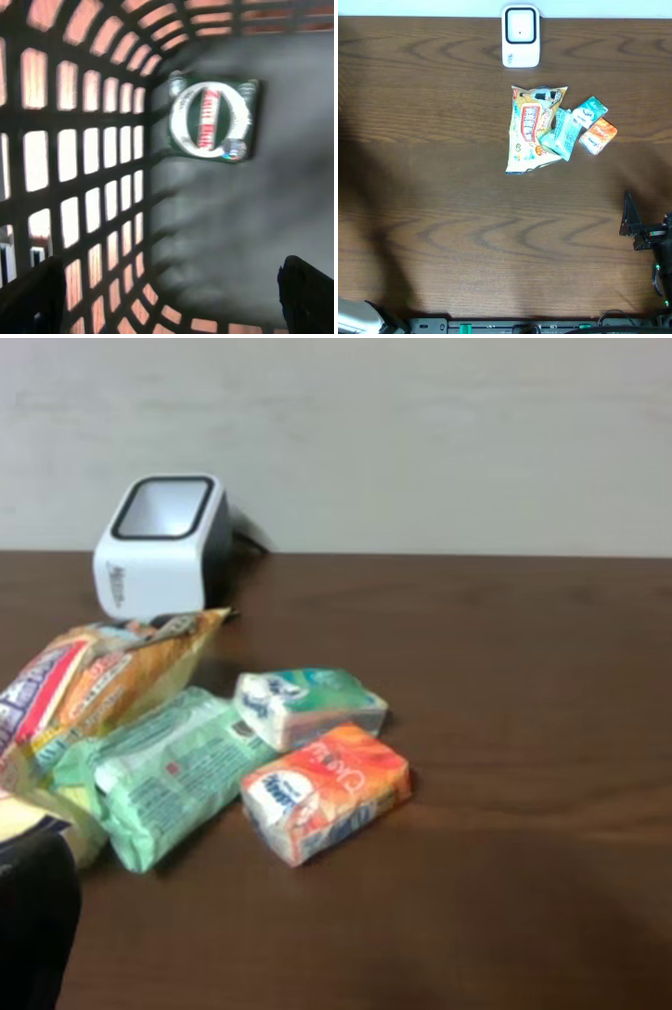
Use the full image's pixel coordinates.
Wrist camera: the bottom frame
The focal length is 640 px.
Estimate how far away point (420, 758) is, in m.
0.361
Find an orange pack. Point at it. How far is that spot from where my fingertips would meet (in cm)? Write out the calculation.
Where the fingertips would meet: pixel (385, 887), depth ~ 9.5 cm
Orange pack: pixel (329, 792), depth ~ 29.9 cm
Ahead = object depth - fingertip depth = 29.9 - 9.5 = 20.4 cm
Right of the fingertips ~ -2.7 cm
Down from the fingertips ~ 3.0 cm
Straight-line distance = sqrt(ahead**2 + right**2 + down**2) = sqrt(20.4**2 + (-2.7)**2 + 3.0**2) = 20.8 cm
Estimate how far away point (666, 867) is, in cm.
28.9
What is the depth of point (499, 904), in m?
0.276
